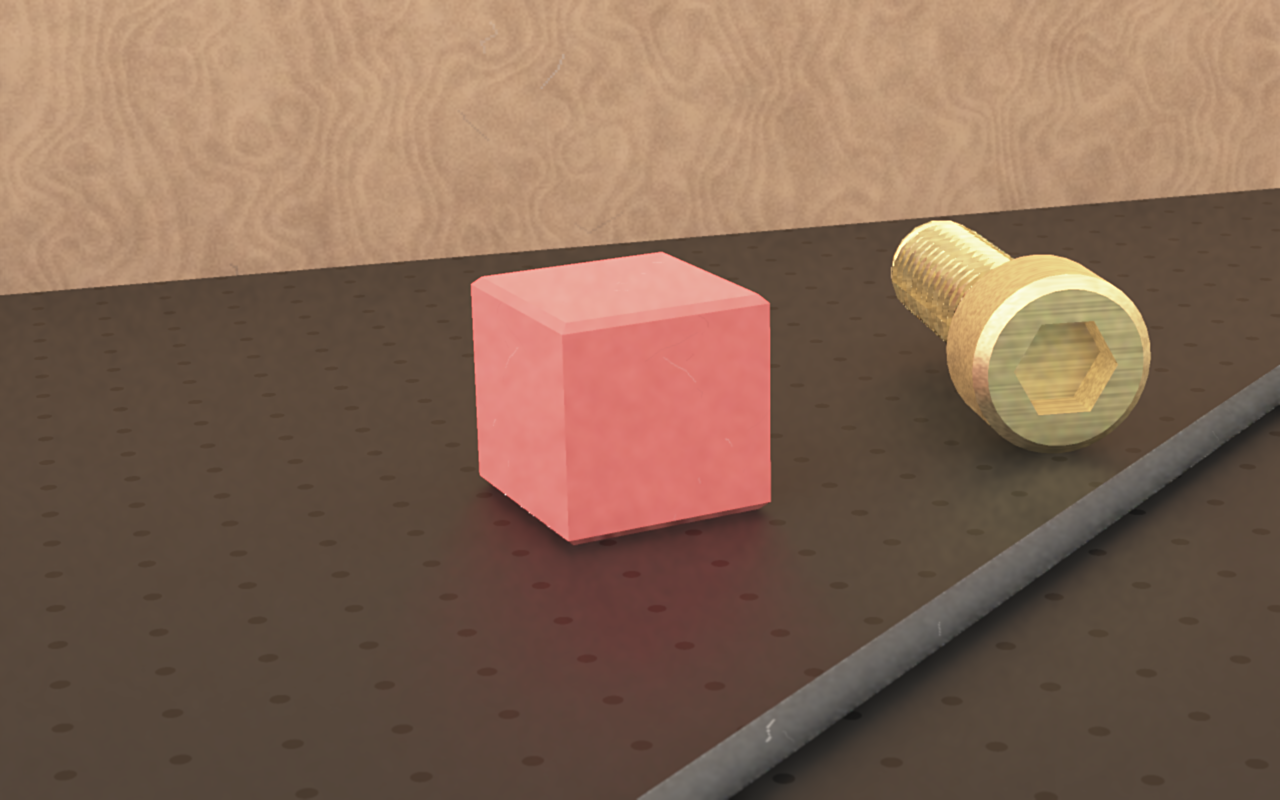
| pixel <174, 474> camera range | 36.8 centimetres. |
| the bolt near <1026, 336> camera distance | 35.9 centimetres. |
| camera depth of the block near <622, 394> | 32.8 centimetres. |
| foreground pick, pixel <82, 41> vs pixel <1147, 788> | Pixel <1147, 788>. |
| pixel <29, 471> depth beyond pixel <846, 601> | 6.2 centimetres. |
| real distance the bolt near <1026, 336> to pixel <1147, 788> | 11.9 centimetres. |
